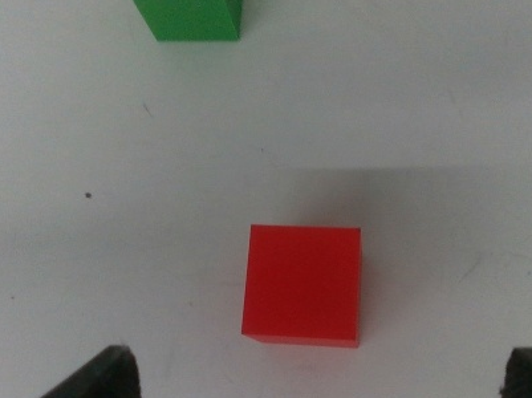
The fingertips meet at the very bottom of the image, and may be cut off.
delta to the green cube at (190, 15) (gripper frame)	left: 6 cm, up: 7 cm, forward: 25 cm
